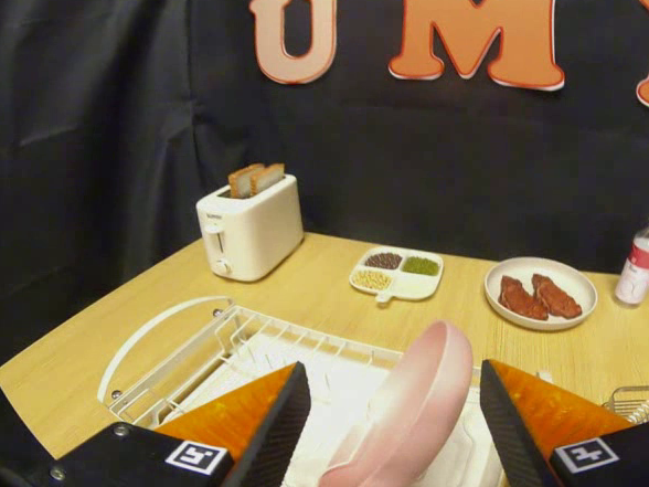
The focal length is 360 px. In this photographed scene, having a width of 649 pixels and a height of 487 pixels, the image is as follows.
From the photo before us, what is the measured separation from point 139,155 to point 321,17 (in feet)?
2.196

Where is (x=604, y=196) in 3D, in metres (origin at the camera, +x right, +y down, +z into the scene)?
(0.524, -0.096, 0.531)

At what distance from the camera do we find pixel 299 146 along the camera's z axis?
2.879ft

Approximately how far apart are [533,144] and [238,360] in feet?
2.124

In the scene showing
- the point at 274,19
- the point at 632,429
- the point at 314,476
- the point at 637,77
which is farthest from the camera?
the point at 274,19

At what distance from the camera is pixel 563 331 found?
16.97 inches

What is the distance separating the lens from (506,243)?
689 mm

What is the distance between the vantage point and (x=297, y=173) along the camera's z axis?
91.7 cm

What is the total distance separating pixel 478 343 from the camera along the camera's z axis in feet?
1.461

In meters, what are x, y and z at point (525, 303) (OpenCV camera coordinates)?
(0.306, 0.113, 0.493)

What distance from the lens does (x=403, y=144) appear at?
72.2 cm

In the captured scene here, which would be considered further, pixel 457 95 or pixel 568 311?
pixel 457 95

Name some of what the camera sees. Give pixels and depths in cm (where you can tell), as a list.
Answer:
- pink plate [410, 419]
- white wire dish rack [197, 359]
- small bottle [640, 257]: 40.3 cm
- small wire basket [640, 403]
- beige plate [540, 292]: 50.8 cm
- white toaster [249, 226]: 59.1 cm

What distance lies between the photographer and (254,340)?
478 millimetres

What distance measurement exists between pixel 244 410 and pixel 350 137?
761 millimetres

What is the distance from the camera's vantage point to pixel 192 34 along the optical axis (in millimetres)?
926

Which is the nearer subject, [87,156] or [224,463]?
[224,463]

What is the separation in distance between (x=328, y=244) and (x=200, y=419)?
0.676 metres
